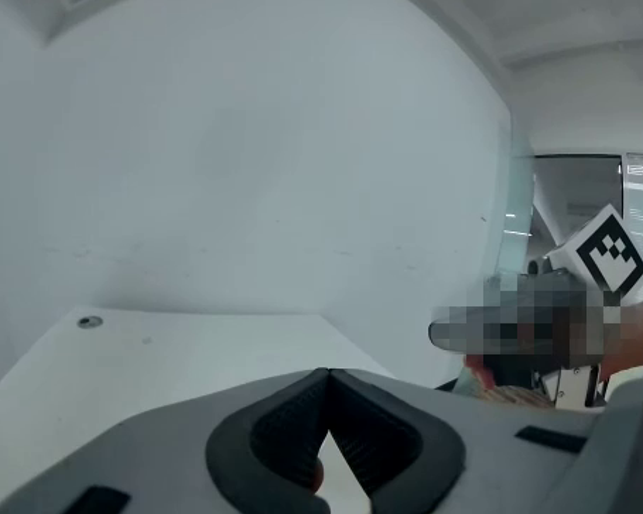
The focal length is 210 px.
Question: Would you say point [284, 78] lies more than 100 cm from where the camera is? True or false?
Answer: False

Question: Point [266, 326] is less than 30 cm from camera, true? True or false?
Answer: False

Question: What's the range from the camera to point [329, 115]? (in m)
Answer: 0.674 m

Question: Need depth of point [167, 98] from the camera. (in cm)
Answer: 45.7 cm

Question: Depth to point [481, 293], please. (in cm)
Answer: 137.1 cm

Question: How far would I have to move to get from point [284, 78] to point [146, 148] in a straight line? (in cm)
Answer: 47.8 cm

